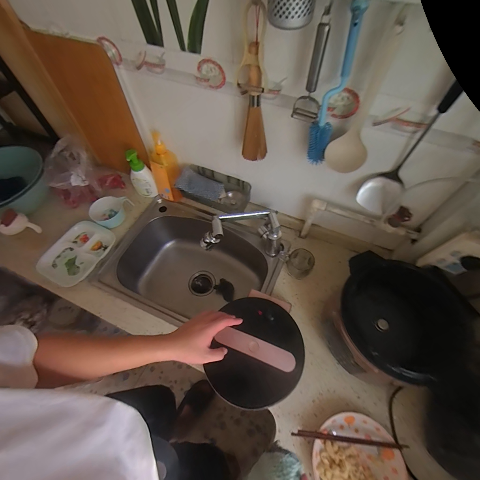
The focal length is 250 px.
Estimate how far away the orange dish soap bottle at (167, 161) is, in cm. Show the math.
Endpoints: (153, 131), (176, 201)
Actual size ≈ 26.3 cm
Size in pixels = √((176 − 153)² + (201 − 131)²) = 74 px
Distance from the camera = focal length × actual size ÷ size in pixels = 250 × 26.3 ÷ 74 = 88.9 cm
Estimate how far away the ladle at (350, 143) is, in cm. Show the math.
Endpoints: (406, 14), (328, 166)
Actual size ≈ 32.9 cm
Size in pixels = √((406 − 328)² + (166 − 14)²) = 171 px
Distance from the camera = focal length × actual size ÷ size in pixels = 250 × 32.9 ÷ 171 = 48.1 cm
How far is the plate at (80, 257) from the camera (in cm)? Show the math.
Endpoints: (104, 227), (50, 281)
Actual size ≈ 26.3 cm
Size in pixels = √((104 − 50)² + (281 − 227)²) = 76 px
Distance from the camera = focal length × actual size ÷ size in pixels = 250 × 26.3 ÷ 76 = 86.5 cm
